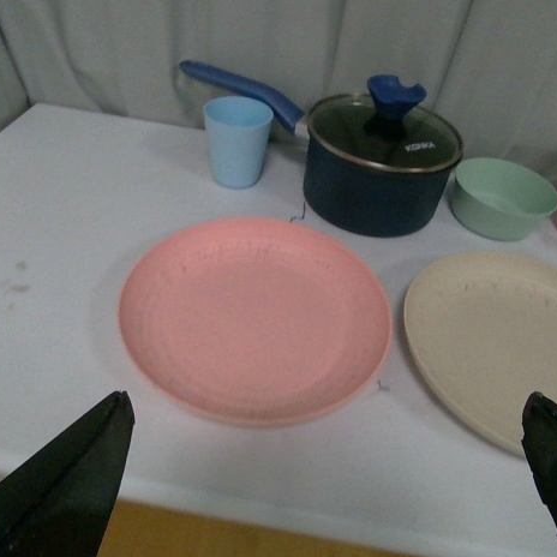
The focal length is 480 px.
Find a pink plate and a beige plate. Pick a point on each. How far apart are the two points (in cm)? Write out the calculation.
Pink plate: pixel (255, 318), depth ≈ 41.7 cm
Beige plate: pixel (503, 327), depth ≈ 44.0 cm
Offset in the image plane ≈ 22.8 cm
Depth offset = 44.0 − 41.7 = 2.3 cm
Straight-line distance = √(offset in the image plane² + depth offset²) = √(22.8² + 2.3²) = 22.9 cm
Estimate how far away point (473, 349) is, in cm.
41.7
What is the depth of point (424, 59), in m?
0.529
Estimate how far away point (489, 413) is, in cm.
37.0
